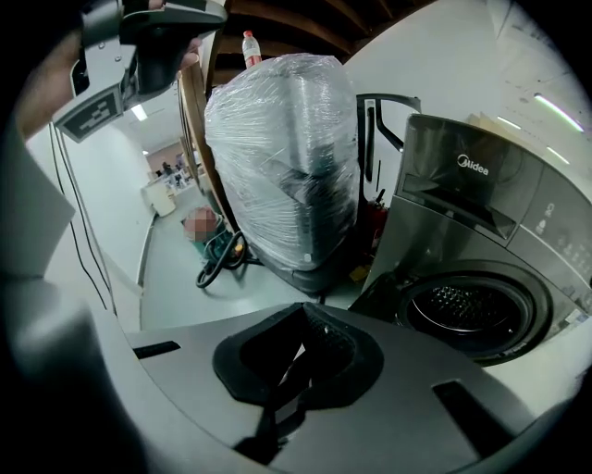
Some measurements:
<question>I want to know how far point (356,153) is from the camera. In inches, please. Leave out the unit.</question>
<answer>21.8</answer>
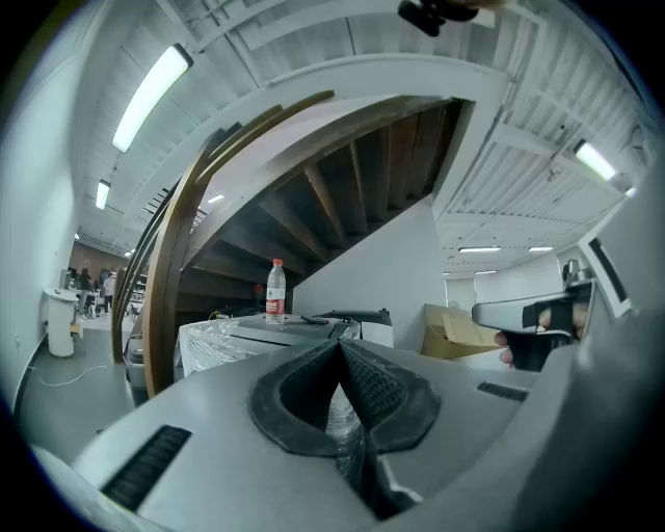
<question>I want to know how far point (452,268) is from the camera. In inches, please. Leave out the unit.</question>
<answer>160.9</answer>
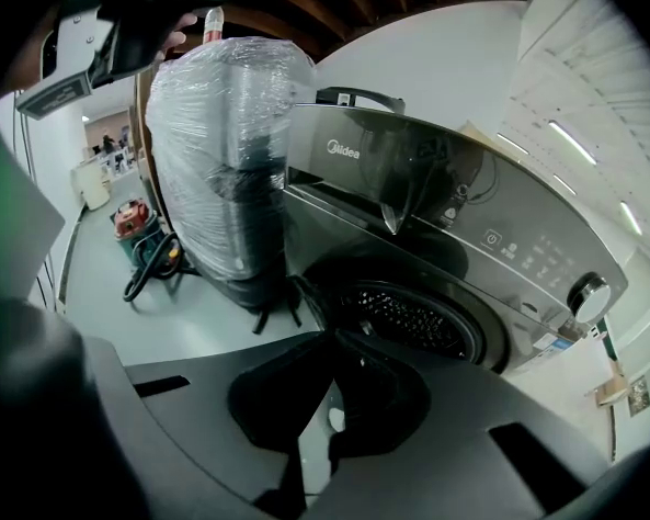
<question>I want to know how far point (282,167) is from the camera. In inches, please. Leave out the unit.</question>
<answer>20.5</answer>
